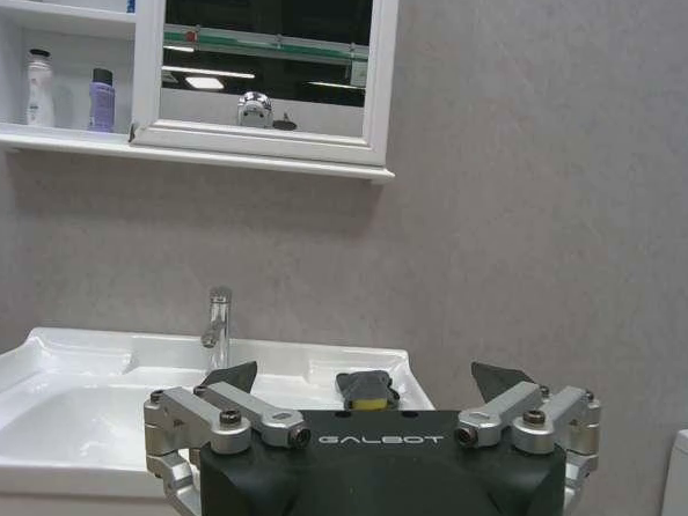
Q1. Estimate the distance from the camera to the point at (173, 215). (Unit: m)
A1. 0.767

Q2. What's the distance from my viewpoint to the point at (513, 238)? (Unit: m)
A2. 0.825

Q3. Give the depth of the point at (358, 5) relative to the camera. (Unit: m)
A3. 0.769

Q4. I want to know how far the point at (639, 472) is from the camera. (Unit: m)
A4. 0.877

